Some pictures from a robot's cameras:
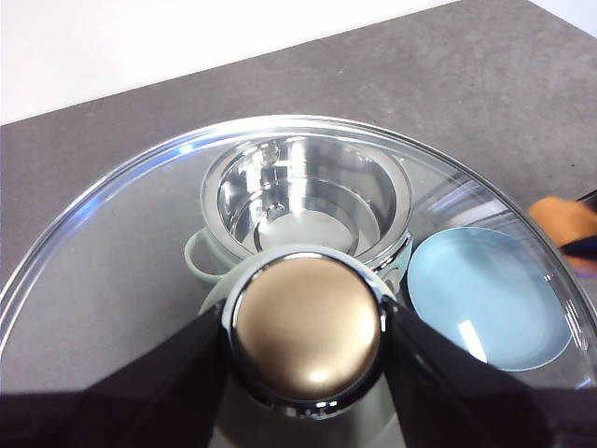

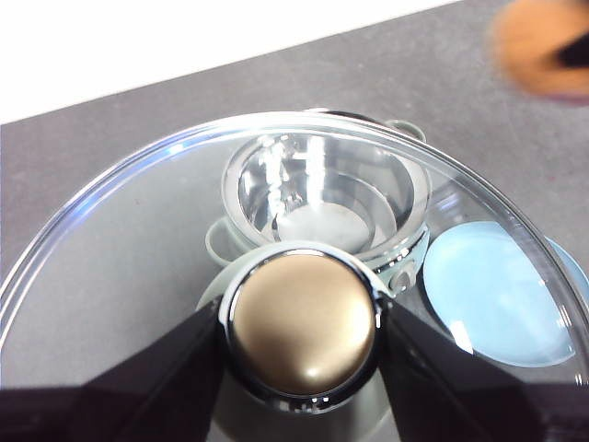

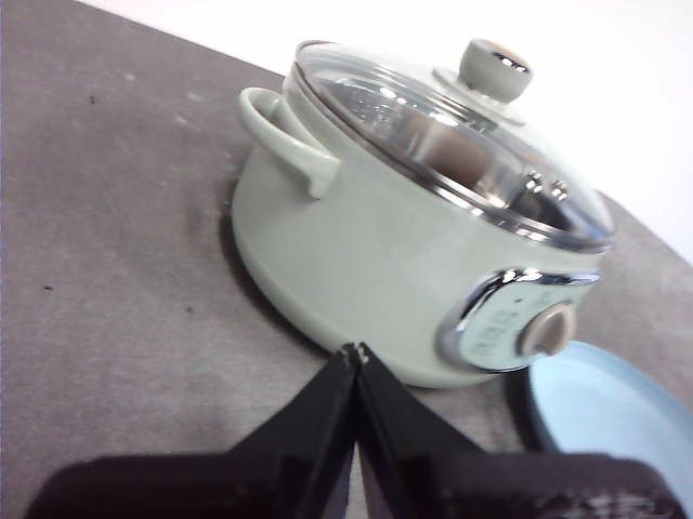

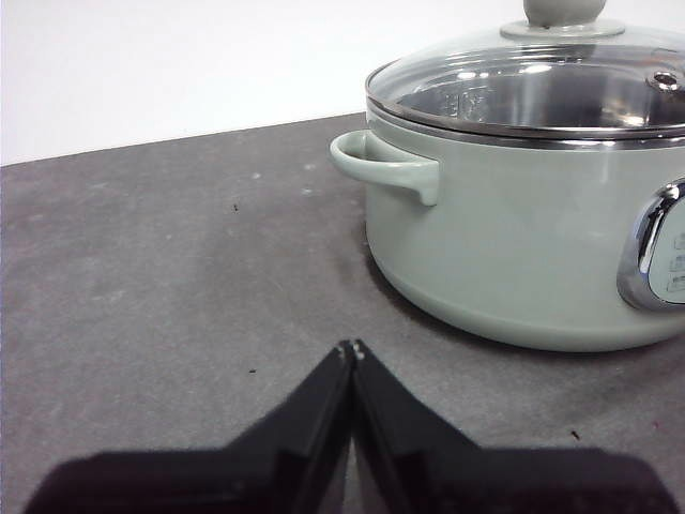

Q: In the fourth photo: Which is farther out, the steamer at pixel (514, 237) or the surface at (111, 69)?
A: the surface at (111, 69)
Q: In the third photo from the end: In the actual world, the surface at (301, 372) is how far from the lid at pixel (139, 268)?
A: 50.7 centimeters
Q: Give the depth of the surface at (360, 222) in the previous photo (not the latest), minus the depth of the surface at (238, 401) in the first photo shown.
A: 13.8 centimeters
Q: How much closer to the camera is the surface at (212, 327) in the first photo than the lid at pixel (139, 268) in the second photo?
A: 45.0 centimeters
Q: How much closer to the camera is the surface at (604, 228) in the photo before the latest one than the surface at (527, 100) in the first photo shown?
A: 48.0 centimeters
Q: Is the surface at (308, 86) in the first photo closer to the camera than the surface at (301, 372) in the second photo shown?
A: no
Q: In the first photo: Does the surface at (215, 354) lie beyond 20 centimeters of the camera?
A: no
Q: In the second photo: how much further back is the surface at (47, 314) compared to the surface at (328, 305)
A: 41.9 centimeters
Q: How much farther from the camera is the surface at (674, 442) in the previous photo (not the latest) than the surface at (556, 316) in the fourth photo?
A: 14.2 centimeters
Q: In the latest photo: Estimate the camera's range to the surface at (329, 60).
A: 74.2 centimeters
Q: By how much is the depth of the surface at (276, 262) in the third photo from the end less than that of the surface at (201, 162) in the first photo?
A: 57.3 centimeters
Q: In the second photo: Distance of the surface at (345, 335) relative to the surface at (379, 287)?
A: 2.2 centimeters
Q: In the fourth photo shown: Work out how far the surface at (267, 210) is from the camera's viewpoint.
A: 49.4 centimeters
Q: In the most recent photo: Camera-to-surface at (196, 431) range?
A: 26.5 centimeters
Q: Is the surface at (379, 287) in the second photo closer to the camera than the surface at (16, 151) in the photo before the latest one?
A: yes
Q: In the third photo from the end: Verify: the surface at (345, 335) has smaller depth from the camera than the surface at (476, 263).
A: yes
